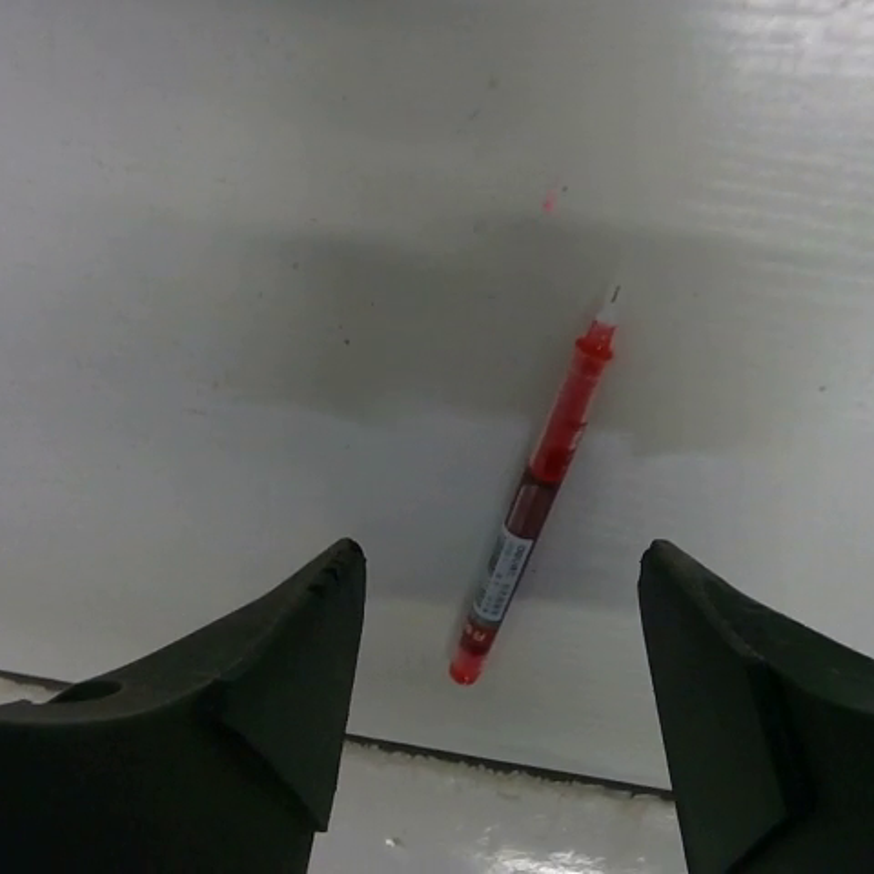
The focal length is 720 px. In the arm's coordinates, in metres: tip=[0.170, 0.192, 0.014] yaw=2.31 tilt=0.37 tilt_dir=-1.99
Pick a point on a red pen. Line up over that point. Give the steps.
Red pen: pixel (539, 492)
Where the gripper would land: (521, 483)
Offset right in the picture: about 0.005 m
Offset up in the picture: about -0.002 m
Picture right, in the arm's axes = (cos(yaw), sin(yaw)) = (cos(2.31), sin(2.31)) = (-0.674, 0.739)
Picture up, in the arm's axes = (-sin(yaw), cos(yaw)) = (-0.739, -0.674)
Move = offset right * picture right + offset up * picture up = 0.005 * (-0.674, 0.739) + (-0.002) * (-0.739, -0.674) = (-0.002, 0.005) m
Goal = tip + move = (0.170, 0.192) + (-0.002, 0.005) = (0.168, 0.197) m
Distance to move = sqrt((-0.002)^2 + 0.005^2) = 0.005 m
Lined up before moving (within 0.02 m)? 0.005 < 0.02, so yes
